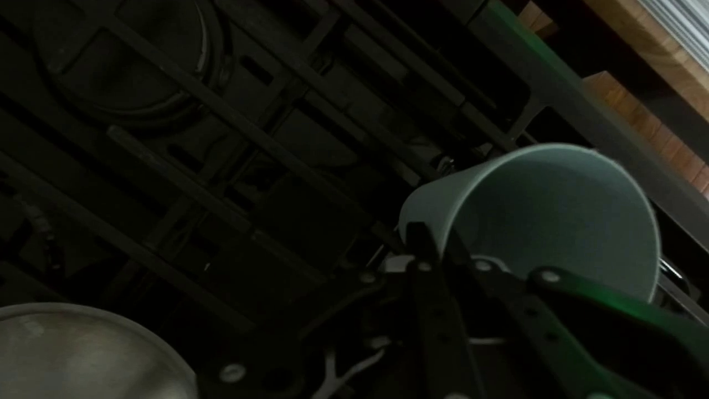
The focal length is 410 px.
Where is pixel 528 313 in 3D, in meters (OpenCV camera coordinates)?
(0.041, 0.027, 0.097)

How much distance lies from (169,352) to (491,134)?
25.3cm

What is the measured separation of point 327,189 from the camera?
268mm

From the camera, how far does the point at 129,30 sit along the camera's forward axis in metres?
0.241

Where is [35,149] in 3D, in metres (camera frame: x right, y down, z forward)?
(-0.220, -0.035, 0.278)

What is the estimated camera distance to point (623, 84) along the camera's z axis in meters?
0.493

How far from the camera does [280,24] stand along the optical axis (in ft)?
1.017

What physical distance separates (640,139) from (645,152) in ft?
0.033

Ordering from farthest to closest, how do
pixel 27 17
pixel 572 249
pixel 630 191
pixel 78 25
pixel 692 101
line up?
pixel 692 101
pixel 27 17
pixel 78 25
pixel 572 249
pixel 630 191

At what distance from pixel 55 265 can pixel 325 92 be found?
0.719 feet

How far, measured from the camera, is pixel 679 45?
40.3 centimetres

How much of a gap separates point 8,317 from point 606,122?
41.7cm

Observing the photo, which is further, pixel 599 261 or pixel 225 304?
pixel 225 304

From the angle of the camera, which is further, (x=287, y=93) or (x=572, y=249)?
(x=287, y=93)

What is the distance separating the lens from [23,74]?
0.276m

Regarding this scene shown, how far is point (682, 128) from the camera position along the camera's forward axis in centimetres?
49.5

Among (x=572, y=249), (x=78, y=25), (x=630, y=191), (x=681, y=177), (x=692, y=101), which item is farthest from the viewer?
(x=692, y=101)

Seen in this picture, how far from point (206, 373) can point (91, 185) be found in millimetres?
257

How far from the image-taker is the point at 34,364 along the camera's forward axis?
249 millimetres

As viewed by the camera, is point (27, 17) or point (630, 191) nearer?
point (630, 191)

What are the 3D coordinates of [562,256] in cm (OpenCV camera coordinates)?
(10.1, 2.7, 19.9)

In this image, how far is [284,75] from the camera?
26.2cm

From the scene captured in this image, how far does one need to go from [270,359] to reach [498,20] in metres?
0.275
